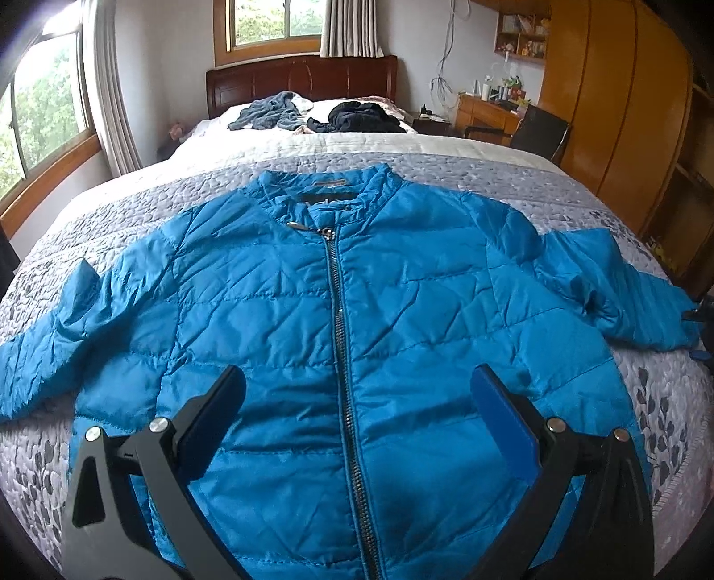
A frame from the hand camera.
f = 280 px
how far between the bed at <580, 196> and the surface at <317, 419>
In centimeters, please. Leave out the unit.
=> 65.7
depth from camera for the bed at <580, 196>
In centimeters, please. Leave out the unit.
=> 43.2
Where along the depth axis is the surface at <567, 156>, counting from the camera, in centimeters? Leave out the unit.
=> 119.7
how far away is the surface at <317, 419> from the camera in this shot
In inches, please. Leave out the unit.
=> 5.8
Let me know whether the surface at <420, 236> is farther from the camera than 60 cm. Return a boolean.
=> False
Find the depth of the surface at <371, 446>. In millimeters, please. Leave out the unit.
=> 138
